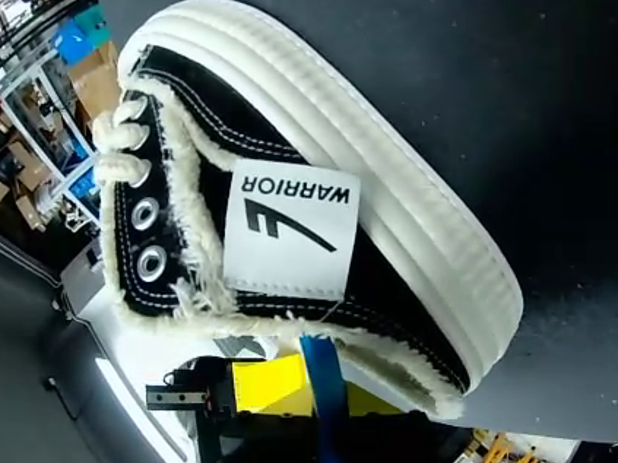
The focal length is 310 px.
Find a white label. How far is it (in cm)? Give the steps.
Location: (291, 231)
Endpoints: (283, 294), (298, 165)
Span in the image = √((298 − 283)² + (294 − 165)²) = 130 px
Actual span ≈ 3.5 cm
Distance = focal length × actual span / span in the image = 310 × 3.5 / 130 = 8.3 cm
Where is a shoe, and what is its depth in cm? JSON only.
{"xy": [222, 85], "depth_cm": 9.2}
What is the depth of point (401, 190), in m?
0.088
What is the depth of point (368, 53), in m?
0.079
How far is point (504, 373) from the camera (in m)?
0.143
